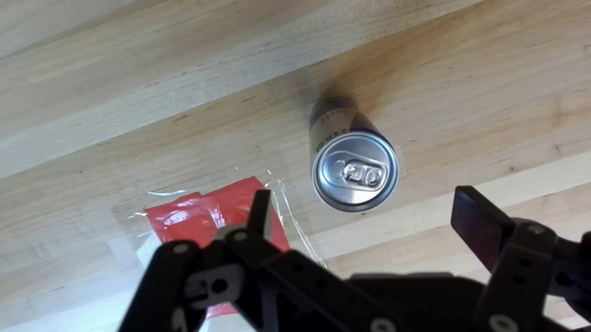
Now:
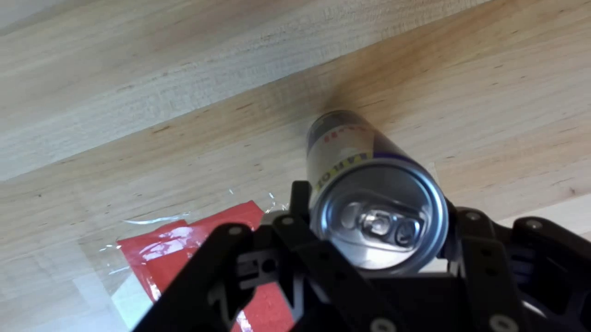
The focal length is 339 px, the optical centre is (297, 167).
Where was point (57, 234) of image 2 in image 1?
[94, 203]
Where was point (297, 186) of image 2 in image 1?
moved
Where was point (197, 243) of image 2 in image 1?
[210, 211]
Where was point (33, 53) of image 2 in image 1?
[78, 56]
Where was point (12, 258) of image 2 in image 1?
[57, 224]
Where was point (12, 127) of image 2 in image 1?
[59, 116]
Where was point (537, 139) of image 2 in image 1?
[483, 125]
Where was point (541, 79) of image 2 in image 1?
[484, 78]
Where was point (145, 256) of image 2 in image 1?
[166, 222]
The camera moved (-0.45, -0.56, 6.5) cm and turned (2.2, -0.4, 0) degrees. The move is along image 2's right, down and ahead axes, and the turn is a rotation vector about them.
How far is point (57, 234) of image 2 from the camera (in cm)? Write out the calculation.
Same point in image 1: (94, 203)
Lens distortion: small
Without the rotation = (94, 203) rotated by (-2.2, 0.4, 0) degrees = (96, 216)
Disparity in x = 96 − 57 = 39 px
Pixels from centre = 96 − 297 = -201 px
Depth = (focal length × move right − pixels from centre × move ahead) / disparity = (339 × (-0.45) − (-201) × 6.5) / 39 = (-152.55 − (-1306.5)) / 39 = 1153.95 / 39 = 29.6 cm
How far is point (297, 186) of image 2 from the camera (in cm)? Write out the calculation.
Same point in image 1: it moved, so can't triangulate
Depth by eye ≈ 15.7 cm
